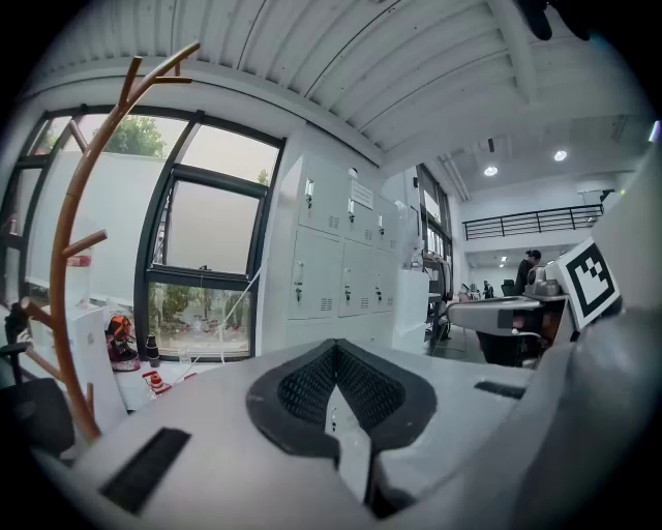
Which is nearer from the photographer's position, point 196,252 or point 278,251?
point 278,251

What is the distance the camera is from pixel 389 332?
110.3cm

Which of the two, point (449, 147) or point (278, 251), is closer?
point (278, 251)

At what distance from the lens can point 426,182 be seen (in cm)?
365.2

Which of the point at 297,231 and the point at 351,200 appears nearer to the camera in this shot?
the point at 297,231

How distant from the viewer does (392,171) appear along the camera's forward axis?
1.777m

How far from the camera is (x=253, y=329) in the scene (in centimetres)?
114.7

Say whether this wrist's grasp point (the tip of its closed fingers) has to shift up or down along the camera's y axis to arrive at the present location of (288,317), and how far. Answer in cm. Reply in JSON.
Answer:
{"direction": "down", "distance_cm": 18.9}

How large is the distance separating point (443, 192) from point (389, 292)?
5596 millimetres

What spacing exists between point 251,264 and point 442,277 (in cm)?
274.6

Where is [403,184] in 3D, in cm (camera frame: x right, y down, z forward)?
(114.5, -123.8, 218.1)

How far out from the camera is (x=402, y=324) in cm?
112.8

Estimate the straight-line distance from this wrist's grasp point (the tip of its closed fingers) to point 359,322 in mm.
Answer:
879

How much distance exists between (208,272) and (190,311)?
359 millimetres

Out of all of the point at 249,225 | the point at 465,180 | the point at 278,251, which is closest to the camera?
the point at 278,251

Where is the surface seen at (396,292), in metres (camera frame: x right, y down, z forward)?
(0.515, 0.230, 1.165)

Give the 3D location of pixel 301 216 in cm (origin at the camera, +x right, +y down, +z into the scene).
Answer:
(-14.2, -22.3, 72.4)

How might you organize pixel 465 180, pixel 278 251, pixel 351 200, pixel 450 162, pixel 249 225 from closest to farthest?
pixel 278 251, pixel 351 200, pixel 249 225, pixel 450 162, pixel 465 180

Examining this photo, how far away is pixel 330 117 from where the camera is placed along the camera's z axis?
1.244 m

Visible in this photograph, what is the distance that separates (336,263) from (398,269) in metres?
0.624

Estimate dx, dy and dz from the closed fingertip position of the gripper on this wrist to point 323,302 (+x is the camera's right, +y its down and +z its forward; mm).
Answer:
(-48, 147, 664)

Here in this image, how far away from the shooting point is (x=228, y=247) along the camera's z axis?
118.8 centimetres

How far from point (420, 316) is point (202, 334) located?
1.927 metres

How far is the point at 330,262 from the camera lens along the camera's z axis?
809 mm

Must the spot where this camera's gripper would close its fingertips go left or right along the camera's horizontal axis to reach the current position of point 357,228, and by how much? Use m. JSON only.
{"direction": "right", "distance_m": 0.153}

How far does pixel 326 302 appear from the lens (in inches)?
30.91

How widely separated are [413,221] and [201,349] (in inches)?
88.59
